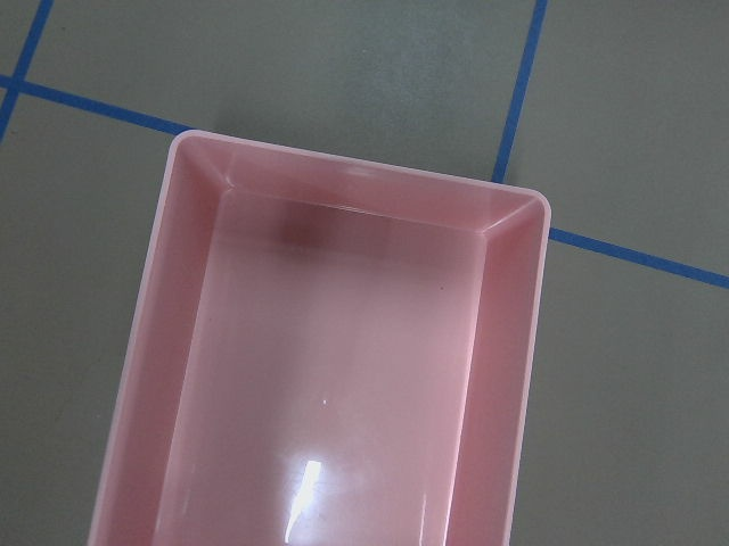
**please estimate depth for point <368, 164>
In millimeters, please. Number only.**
338

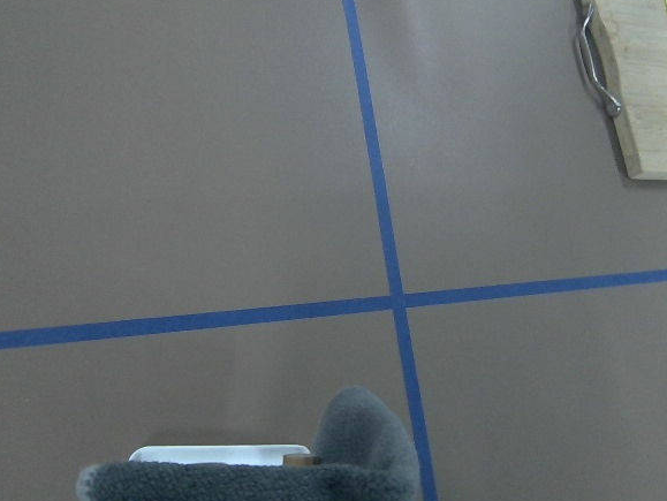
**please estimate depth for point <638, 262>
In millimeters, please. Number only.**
451

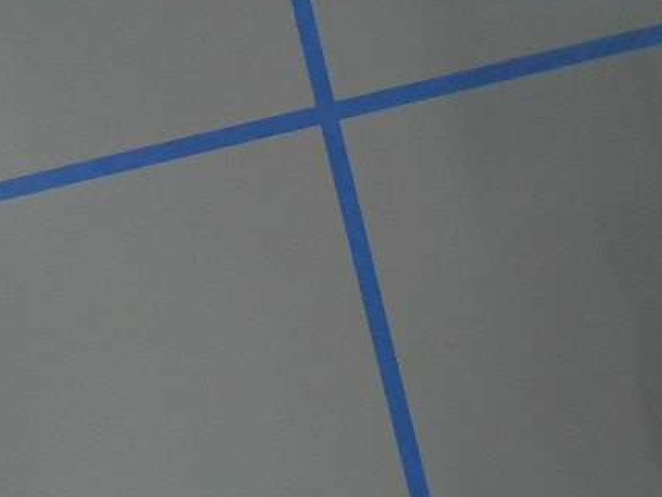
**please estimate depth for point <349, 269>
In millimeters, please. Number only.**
377

